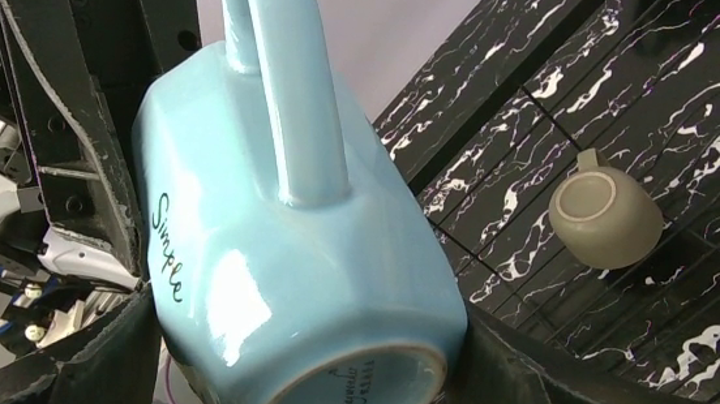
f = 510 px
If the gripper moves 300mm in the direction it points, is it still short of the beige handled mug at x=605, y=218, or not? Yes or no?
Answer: no
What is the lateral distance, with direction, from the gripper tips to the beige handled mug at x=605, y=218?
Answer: Laterally, the beige handled mug at x=605, y=218 lies away from the gripper tips by 20.0cm to the right.
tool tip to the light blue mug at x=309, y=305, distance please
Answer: The light blue mug at x=309, y=305 sits 5.1cm from the gripper's fingertips.
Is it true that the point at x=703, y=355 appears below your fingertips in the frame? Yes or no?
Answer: Yes.
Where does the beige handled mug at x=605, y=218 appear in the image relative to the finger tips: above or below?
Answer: The beige handled mug at x=605, y=218 appears above the finger tips in the image.
